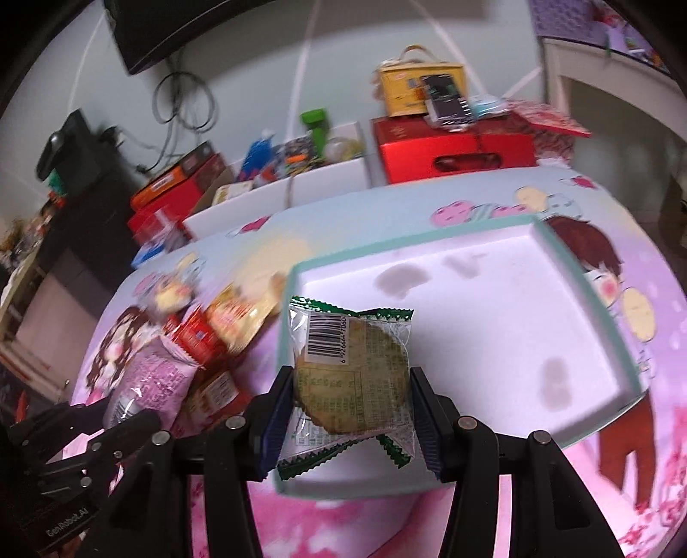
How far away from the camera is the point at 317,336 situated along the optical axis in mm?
110

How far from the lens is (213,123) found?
22.96 inches

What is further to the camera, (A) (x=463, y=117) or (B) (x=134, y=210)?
(B) (x=134, y=210)

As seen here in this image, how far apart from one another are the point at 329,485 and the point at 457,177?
454 mm

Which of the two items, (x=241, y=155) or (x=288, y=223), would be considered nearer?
(x=288, y=223)

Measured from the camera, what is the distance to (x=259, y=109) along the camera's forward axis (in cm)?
57.1

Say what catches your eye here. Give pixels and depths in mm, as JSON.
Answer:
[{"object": "tray", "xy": [571, 275], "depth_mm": 196}, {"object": "round biscuit", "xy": [352, 378], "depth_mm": 104}]

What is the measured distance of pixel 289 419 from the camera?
3.84 inches

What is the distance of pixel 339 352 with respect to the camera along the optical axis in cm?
10.8

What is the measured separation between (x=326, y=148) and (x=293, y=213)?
0.185 m

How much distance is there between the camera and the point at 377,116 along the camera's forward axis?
59.5 cm

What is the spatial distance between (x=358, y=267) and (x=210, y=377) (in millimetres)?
200

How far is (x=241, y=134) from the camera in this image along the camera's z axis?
62.8cm

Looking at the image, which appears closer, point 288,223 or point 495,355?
point 495,355

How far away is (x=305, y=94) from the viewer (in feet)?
1.793

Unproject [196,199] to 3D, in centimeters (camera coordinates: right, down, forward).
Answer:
(-40.0, -27.2, 57.4)

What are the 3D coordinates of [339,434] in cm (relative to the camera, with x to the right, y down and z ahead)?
(-0.3, 5.2, 9.5)

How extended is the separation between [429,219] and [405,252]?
8.5cm
